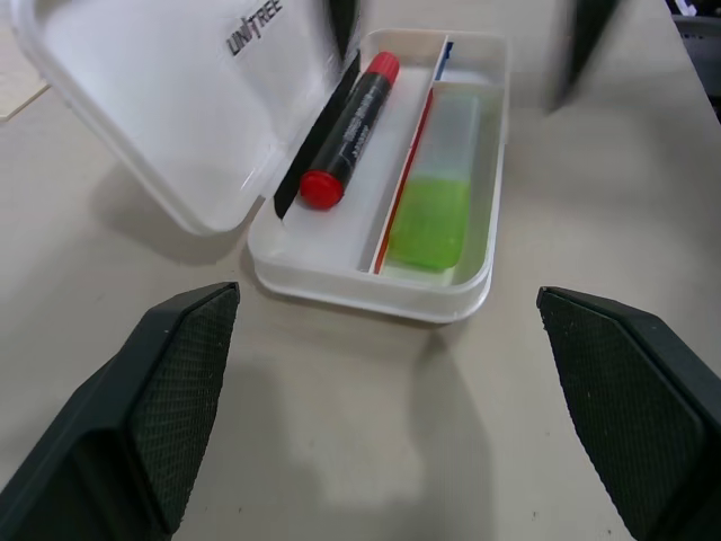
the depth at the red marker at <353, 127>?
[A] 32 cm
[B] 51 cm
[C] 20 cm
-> C
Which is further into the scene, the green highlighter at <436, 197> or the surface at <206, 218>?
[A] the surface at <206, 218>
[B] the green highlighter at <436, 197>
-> B
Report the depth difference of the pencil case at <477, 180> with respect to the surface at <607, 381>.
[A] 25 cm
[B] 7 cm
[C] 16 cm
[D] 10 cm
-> D
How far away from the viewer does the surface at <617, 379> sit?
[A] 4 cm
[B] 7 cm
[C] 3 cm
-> B
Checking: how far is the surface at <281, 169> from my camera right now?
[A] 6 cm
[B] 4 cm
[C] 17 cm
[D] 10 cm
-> C
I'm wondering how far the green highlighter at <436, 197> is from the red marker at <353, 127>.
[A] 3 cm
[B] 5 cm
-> B
